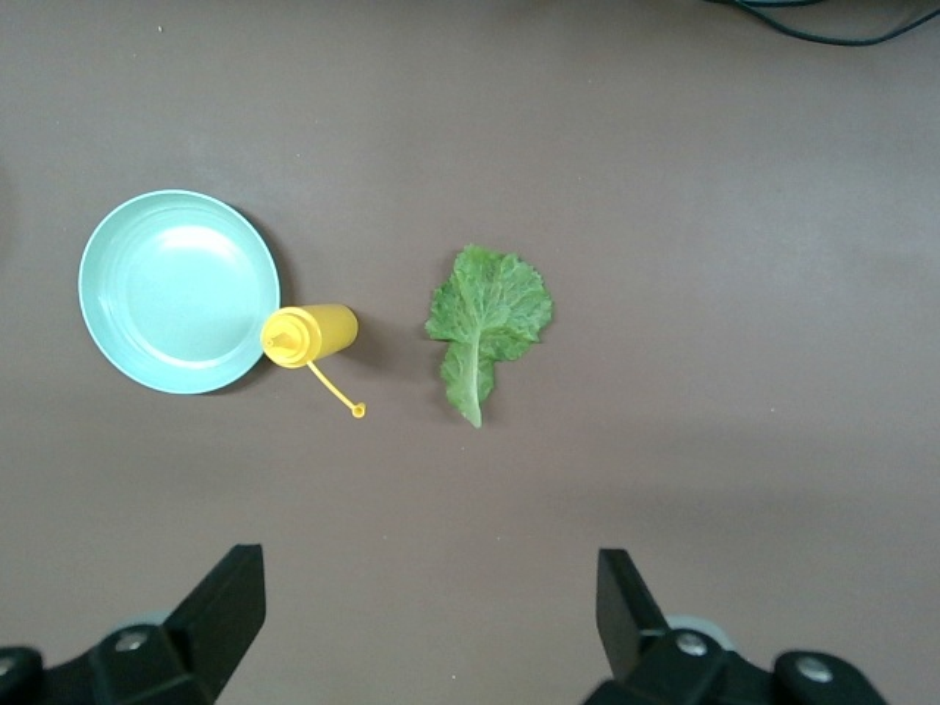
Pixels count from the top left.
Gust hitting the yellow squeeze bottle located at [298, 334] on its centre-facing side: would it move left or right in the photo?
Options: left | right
left
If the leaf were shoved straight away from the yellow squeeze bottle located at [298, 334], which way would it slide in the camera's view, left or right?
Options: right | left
right
